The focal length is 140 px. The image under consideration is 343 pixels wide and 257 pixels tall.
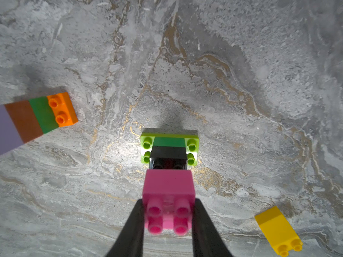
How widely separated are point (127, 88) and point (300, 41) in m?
0.169

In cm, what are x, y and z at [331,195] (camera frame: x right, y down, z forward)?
(20.2, 8.0, 18.8)

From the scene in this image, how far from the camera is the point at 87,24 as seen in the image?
0.427ft

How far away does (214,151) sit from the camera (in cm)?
17.0

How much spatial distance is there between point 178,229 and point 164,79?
118mm

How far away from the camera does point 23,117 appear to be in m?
0.119

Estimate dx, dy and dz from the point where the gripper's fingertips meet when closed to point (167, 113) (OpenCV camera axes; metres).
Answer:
(-0.005, -0.064, 0.060)

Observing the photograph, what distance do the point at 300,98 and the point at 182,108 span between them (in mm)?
121

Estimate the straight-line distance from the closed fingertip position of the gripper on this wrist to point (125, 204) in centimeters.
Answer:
12.8

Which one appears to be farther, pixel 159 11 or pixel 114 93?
pixel 114 93

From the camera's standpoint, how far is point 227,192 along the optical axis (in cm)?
18.8

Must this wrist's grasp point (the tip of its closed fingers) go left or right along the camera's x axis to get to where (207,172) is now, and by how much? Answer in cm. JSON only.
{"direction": "right", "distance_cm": 4.4}

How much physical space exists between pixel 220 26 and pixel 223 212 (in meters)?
0.206

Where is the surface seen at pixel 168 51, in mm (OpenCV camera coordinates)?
(-3, -69, 137)

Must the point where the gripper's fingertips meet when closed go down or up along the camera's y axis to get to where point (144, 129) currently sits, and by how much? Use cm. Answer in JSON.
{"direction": "up", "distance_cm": 4.8}

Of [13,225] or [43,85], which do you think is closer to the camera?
[43,85]

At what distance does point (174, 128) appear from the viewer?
0.161 meters

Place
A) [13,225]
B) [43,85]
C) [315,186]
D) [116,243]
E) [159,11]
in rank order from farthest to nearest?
1. [13,225]
2. [315,186]
3. [43,85]
4. [159,11]
5. [116,243]

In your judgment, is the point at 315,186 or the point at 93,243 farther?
the point at 93,243

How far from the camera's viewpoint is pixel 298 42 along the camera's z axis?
0.133 m

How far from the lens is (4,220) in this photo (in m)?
0.211

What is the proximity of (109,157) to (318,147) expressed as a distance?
0.795 feet

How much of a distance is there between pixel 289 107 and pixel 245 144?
57 millimetres

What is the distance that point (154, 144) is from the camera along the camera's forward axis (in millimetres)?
140

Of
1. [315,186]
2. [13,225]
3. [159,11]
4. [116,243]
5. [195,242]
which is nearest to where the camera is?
[116,243]

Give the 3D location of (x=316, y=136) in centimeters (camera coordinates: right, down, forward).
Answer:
(16.1, 0.8, 16.2)

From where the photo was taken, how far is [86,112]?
157 millimetres
